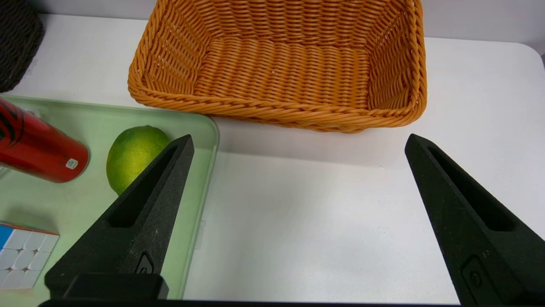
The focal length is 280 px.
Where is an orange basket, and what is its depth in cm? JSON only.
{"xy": [276, 111], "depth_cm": 25.8}
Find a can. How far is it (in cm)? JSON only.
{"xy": [38, 149], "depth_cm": 27.4}
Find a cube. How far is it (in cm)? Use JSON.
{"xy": [21, 251], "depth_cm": 26.7}
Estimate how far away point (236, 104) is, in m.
0.262
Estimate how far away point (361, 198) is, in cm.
30.8
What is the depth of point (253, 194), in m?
0.317
